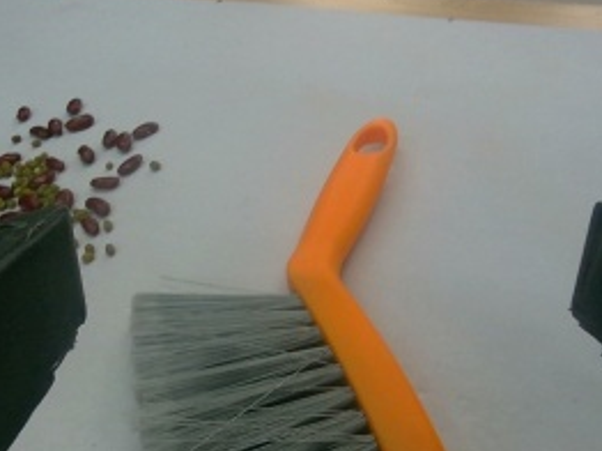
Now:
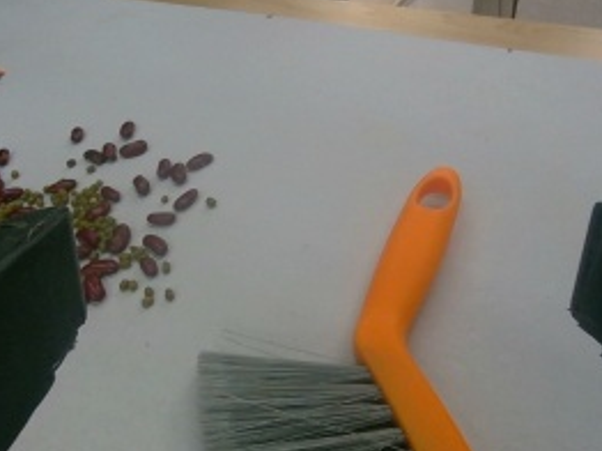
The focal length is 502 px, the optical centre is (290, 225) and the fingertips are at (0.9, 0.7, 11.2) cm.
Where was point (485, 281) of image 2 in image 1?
[422, 219]
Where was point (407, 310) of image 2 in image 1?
[342, 245]
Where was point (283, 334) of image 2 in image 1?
[221, 277]
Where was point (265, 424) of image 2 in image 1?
[196, 351]
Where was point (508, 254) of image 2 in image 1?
[445, 194]
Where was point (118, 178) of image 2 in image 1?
[63, 149]
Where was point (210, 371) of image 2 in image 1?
[143, 309]
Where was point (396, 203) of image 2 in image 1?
[334, 154]
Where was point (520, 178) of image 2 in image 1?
[458, 128]
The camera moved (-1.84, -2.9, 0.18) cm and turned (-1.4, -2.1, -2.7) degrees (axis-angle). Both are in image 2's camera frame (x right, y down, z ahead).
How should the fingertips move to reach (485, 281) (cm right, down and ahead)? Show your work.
In image 1: (422, 219)
Lens distortion: small
With the camera's turn undone = (422, 219) rotated by (1.4, 2.1, 2.7) degrees = (442, 213)
Disparity in y = 213 - 281 = -68 px
Pixels from centre = 213 - 225 = -12 px
Depth = (focal length · move down - pixels from centre · move ahead) / disparity = (502 · (-2.9) - (-12) · 0.18) / (-68) = (-1455.8 - (-2.16)) / (-68) = -1453.64 / (-68) = 21.4 cm
Right of the camera = (x - centre x) · depth / focal length = (485 - 290) · 21.4 / 502 = 8.3 cm
Down from the camera = (y - centre y) · depth / focal length = (281 - 225) · 21.4 / 502 = 2.4 cm
Offset = (right, down, depth) - fingertips = (8.3, 2.4, 21.4) - (0.9, 0.7, 11.2) = (7.4, 1.7, 10.2) cm
Between the fingers? no
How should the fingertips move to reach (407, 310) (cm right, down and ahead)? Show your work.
In image 1: (342, 245)
Lens distortion: small
With the camera's turn undone = (342, 245) rotated by (1.4, 2.1, 2.7) degrees = (360, 236)
Disparity in y = 236 - 310 = -74 px
Pixels from centre = 236 - 225 = 11 px
Depth = (focal length · move down - pixels from centre · move ahead) / disparity = (502 · (-2.9) - 11 · 0.18) / (-74) = (-1455.8 - 1.98) / (-74) = -1457.78 / (-74) = 19.7 cm
Right of the camera = (x - centre x) · depth / focal length = (407 - 290) · 19.7 / 502 = 4.6 cm
Down from the camera = (y - centre y) · depth / focal length = (310 - 225) · 19.7 / 502 = 3.3 cm
Offset = (right, down, depth) - fingertips = (4.6, 3.3, 19.7) - (0.9, 0.7, 11.2) = (3.7, 2.6, 8.5) cm
Between the fingers? no
